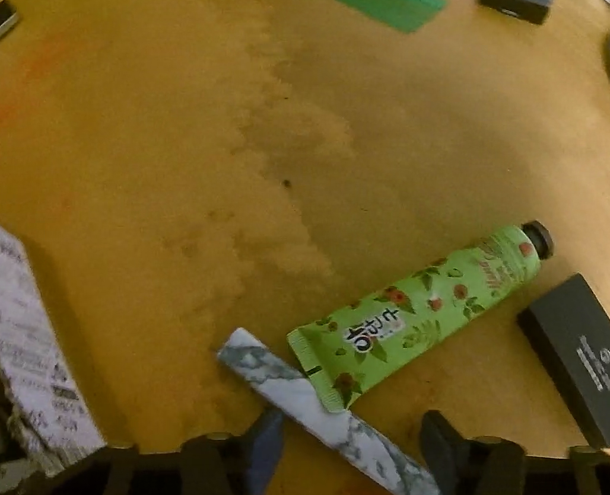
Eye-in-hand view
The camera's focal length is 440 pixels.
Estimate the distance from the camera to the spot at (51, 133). 23.5 cm.
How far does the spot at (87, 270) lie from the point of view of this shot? 19.7 cm.
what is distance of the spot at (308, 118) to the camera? 21.5 cm.
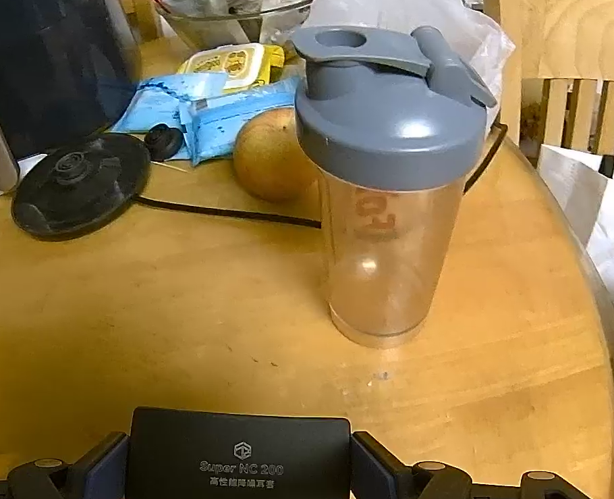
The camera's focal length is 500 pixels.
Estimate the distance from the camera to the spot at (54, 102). 48.0 cm.
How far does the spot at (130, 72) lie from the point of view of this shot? 55.8 cm.
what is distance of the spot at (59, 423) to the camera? 31.0 cm.
